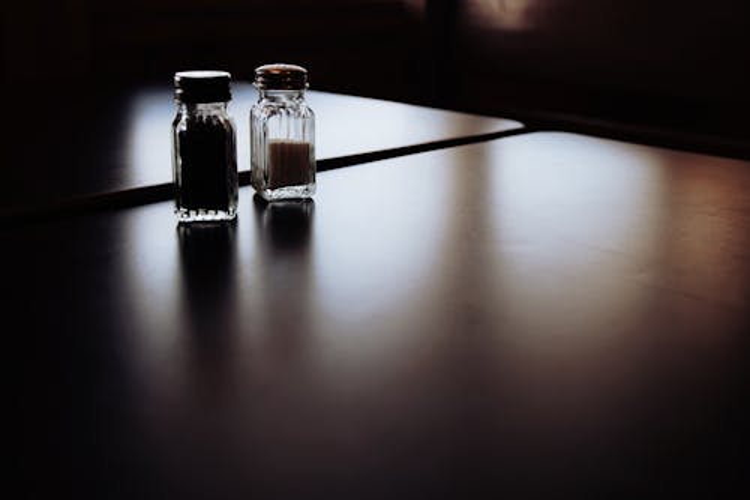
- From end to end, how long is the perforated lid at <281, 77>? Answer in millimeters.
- close to 36 millimeters
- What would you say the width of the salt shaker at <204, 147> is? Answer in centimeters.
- Somewhere near 4.2 centimeters.
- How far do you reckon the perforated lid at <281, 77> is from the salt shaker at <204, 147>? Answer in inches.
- About 3.3 inches, straight-line.
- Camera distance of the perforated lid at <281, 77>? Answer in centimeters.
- Somewhere near 102.7 centimeters.
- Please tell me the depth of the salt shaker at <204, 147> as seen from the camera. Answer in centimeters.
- Looks like 98.3 centimeters.
